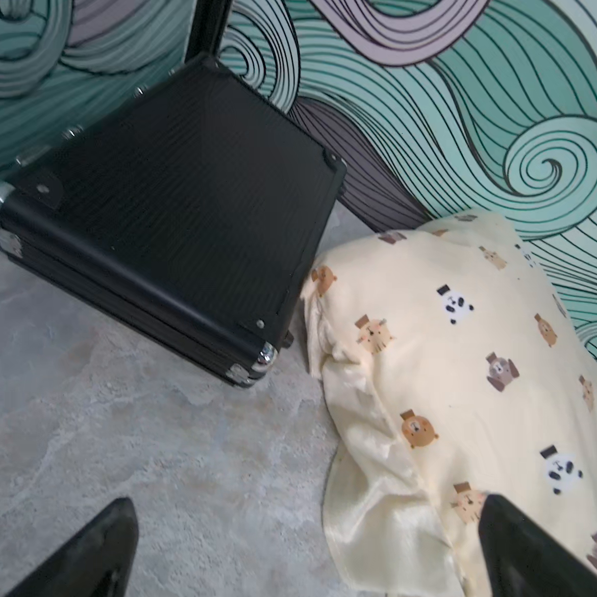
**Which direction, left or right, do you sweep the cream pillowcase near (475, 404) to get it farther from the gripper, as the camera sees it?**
Right

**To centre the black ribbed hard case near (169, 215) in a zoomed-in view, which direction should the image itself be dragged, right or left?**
Right

